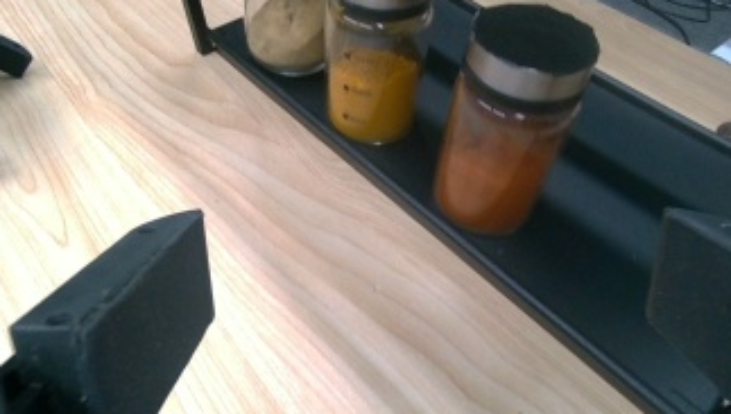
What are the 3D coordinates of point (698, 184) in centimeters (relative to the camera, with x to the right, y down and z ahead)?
(20.9, -1.4, 30.0)

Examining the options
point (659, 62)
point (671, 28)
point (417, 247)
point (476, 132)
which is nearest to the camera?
point (476, 132)

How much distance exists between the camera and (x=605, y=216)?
28.3 centimetres

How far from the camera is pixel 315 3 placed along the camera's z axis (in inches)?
12.19

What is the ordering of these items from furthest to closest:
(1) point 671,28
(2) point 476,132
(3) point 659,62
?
(1) point 671,28, (3) point 659,62, (2) point 476,132

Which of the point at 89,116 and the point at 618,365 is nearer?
the point at 618,365

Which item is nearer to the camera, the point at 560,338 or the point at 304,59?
the point at 560,338

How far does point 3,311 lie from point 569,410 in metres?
0.269

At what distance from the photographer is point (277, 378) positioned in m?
0.228

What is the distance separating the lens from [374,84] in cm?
28.0

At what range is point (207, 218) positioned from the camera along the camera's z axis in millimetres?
284

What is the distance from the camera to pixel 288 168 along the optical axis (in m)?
0.309

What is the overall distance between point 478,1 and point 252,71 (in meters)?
0.229

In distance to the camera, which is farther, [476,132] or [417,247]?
[417,247]

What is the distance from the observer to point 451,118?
0.240 m

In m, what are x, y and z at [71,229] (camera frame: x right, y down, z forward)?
(-0.160, 0.012, 0.273)

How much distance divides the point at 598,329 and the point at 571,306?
1.6 cm

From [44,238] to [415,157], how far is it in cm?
21.1

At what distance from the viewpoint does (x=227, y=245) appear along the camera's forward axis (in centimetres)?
27.3

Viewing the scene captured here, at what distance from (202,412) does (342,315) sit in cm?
7.6

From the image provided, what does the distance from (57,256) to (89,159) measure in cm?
6.9

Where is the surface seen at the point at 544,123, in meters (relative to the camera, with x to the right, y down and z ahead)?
(0.078, -0.036, 0.210)

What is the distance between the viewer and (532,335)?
24.2 cm
